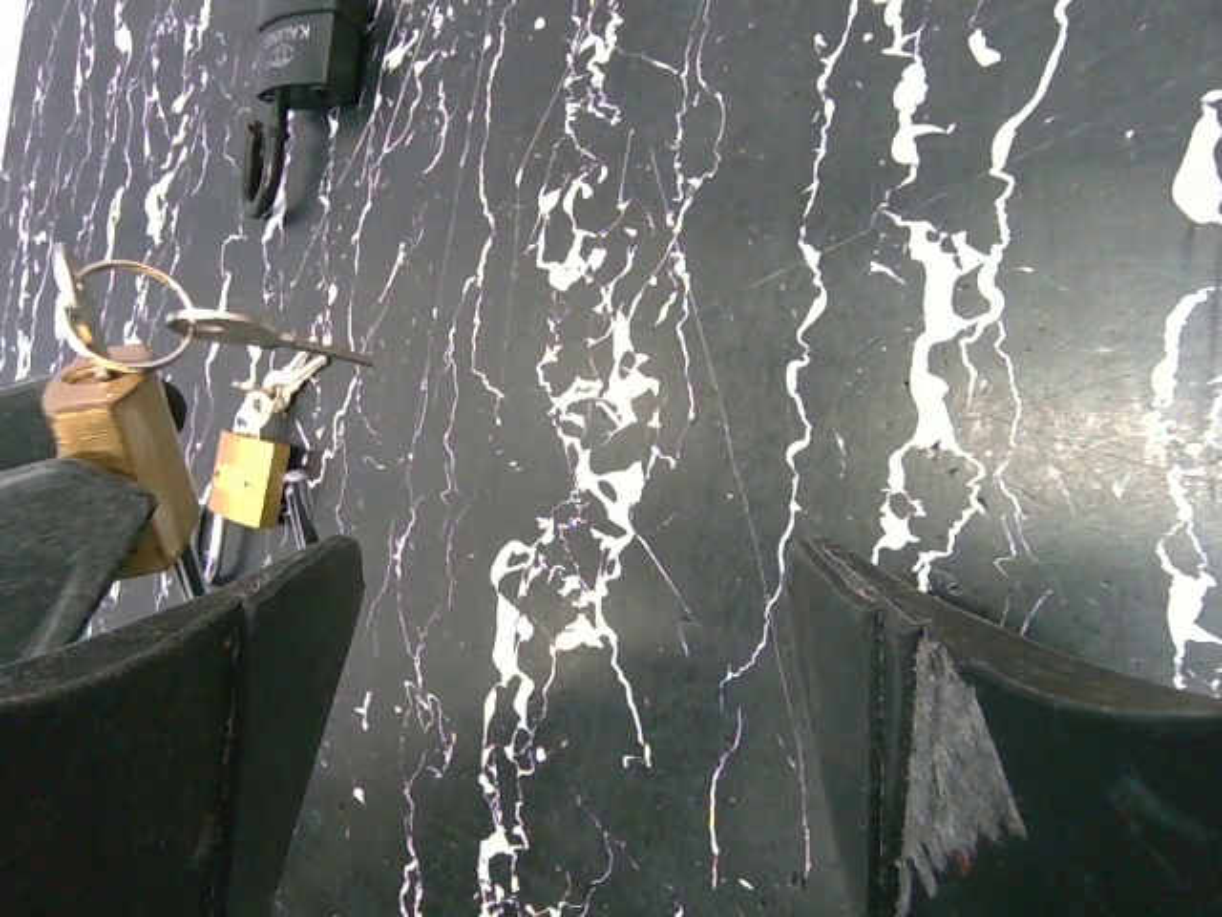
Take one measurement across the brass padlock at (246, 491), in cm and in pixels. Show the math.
Real span ≈ 4.0 cm
Edges: (241, 524), (257, 437)
Apparent span = √((257 - 241)² + (524 - 437)²) = 88 px
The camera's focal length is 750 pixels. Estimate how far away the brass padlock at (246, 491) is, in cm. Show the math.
Distance = focal length · real span / apparent span = 750 · 4.0 / 88 = 34.1 cm
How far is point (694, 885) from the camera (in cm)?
22.4
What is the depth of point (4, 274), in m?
0.559
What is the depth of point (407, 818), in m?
0.290
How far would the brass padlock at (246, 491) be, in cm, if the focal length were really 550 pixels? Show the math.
Distance = focal length · real span / apparent span = 550 · 4.0 / 88 = 25.0 cm
